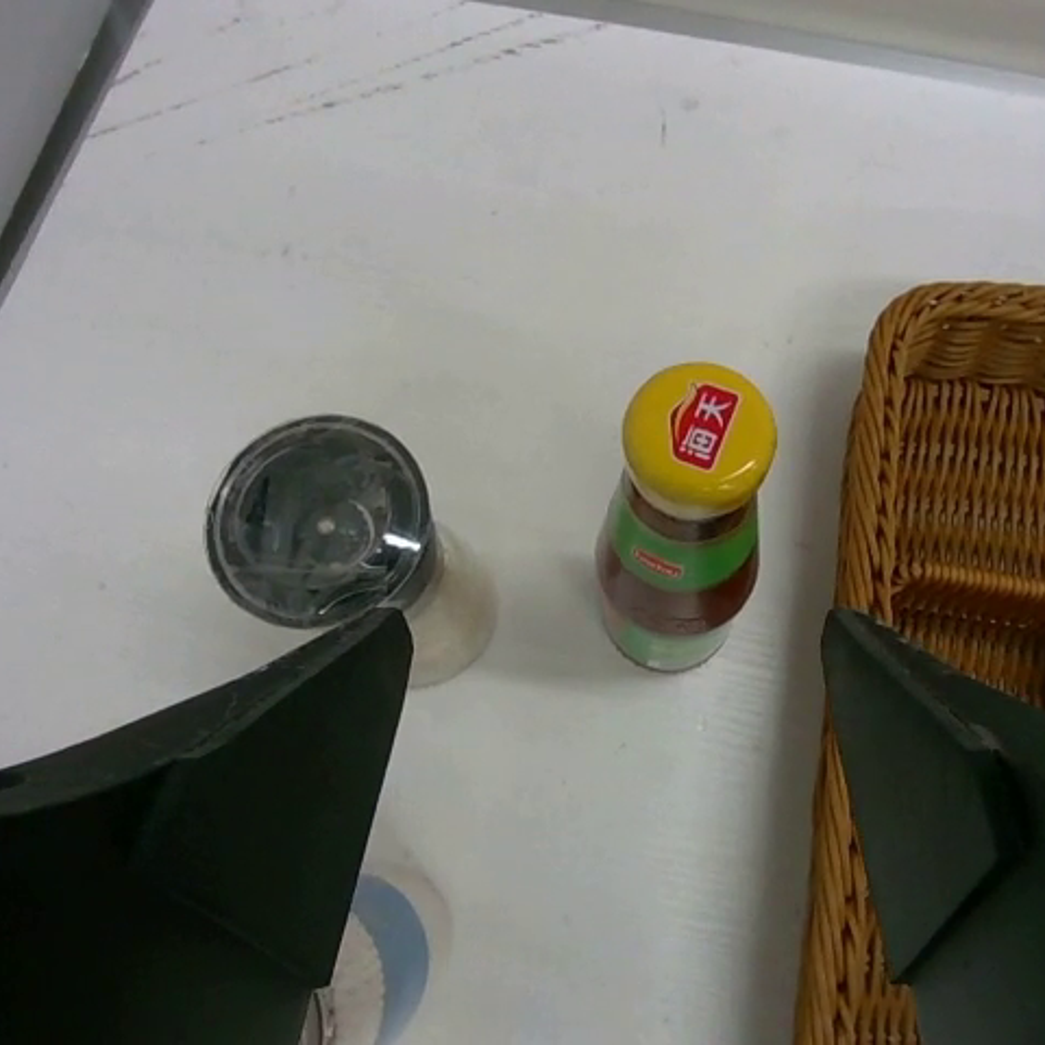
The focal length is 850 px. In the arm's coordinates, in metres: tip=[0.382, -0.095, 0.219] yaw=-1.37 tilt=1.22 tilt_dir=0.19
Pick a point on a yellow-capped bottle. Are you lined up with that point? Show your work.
Yellow-capped bottle: at (689, 523)
Going straight down, the gripper lands at: (610, 744)
Offset right in the picture ≈ 0.017 m
Offset up in the picture ≈ 0.033 m
Picture right, in the arm's axes = (cos(yaw), sin(yaw)) = (cos(-1.37), sin(-1.37)) = (0.199, -0.980)
Picture up, in the arm's axes = (-sin(yaw), cos(yaw)) = (0.980, 0.199)
Move = offset right · picture right + offset up · picture up = 0.017 · (0.199, -0.980) + 0.033 · (0.980, 0.199) = (0.036, -0.010) m
Goal = tip + move = (0.382, -0.095) + (0.036, -0.010) = (0.418, -0.105) m
Distance to move = √(0.036² + (-0.010)²) = 0.037 m
Lined up (within 0.02 m)? 0.037 ≥ 0.02, so no
